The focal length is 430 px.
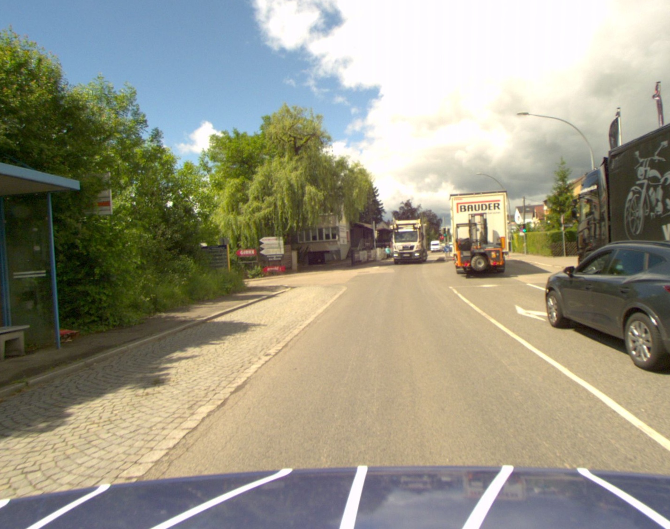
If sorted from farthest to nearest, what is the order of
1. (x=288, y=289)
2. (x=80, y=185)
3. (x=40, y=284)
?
(x=288, y=289) > (x=80, y=185) > (x=40, y=284)

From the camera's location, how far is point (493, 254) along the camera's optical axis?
1780 centimetres

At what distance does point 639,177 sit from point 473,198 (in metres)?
9.40

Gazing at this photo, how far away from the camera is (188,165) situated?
19.2 m

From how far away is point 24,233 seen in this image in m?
7.94

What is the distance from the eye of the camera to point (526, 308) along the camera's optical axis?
10.4 m

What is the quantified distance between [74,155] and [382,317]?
6.98 metres

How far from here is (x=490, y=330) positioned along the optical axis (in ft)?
26.5

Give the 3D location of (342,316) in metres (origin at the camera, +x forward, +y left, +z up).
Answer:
(10.59, -0.24, -1.28)

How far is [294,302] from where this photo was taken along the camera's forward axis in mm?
14444

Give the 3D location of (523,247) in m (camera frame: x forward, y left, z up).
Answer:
(43.13, -19.71, 1.75)

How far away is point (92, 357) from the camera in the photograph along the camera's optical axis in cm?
758

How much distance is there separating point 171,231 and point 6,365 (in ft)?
33.6

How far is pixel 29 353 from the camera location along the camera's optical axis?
319 inches

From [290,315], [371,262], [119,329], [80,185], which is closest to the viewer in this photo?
[80,185]

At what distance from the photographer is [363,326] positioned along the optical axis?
9110 mm

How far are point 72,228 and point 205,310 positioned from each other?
532 cm

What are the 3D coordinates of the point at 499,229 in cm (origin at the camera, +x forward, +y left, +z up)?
(1884, -750, 158)

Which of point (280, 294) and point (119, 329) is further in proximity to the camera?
point (280, 294)

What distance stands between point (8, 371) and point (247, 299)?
31.6 ft

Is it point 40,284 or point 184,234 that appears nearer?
point 40,284

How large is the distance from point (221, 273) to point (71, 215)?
1275cm

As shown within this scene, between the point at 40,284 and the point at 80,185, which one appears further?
the point at 80,185
